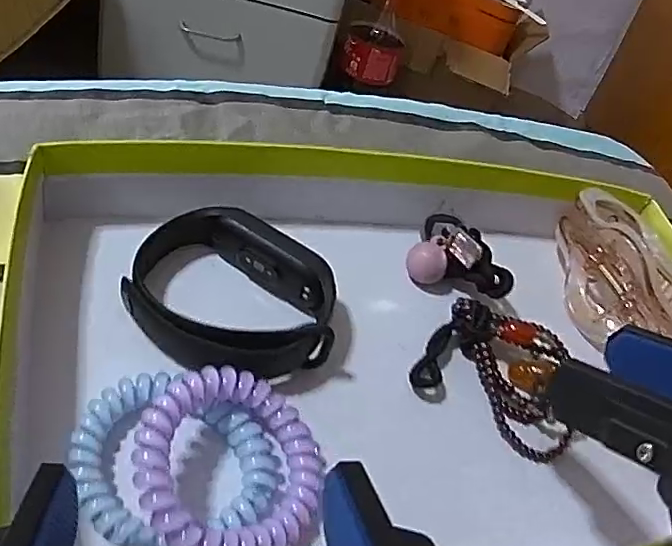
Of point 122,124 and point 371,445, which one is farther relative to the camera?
point 122,124

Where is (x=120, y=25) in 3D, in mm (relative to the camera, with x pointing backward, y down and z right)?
(-916, -418, -337)

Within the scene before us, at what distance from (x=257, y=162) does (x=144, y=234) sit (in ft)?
0.152

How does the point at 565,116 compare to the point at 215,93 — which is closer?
the point at 215,93

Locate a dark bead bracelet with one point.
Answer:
(517,372)

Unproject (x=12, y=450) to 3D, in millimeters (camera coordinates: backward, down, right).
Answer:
(-125, 42, -75)

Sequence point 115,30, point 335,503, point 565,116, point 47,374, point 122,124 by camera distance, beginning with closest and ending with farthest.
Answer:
point 335,503 → point 47,374 → point 122,124 → point 115,30 → point 565,116

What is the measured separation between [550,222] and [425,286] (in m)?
0.083

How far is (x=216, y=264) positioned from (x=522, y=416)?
117 mm

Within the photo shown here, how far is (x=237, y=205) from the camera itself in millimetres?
218

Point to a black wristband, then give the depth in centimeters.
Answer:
(232, 297), 19.8 centimeters

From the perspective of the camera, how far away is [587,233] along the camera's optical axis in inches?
9.74

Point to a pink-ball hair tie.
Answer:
(452,257)

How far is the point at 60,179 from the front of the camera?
0.615ft

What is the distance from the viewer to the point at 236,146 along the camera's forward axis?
0.664 feet

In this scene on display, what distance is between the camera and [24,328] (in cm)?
15.2

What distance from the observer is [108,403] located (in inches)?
6.00

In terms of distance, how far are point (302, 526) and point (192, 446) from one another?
38mm

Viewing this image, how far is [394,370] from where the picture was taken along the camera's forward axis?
0.199m

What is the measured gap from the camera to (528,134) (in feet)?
1.121
